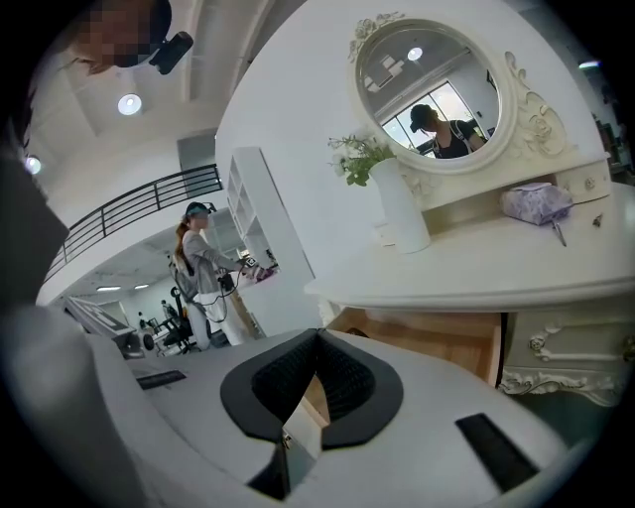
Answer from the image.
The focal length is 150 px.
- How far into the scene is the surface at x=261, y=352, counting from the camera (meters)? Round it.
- Around 0.07 metres.
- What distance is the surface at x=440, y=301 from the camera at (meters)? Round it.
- Estimated at 0.16 metres.
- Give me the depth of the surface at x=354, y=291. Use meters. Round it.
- Depth: 0.30 metres.
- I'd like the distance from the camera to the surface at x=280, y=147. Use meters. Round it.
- Somewhere near 0.95 metres.
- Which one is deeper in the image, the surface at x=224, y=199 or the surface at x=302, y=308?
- The more distant is the surface at x=224, y=199.
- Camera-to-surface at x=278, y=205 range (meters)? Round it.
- 1.21 metres.
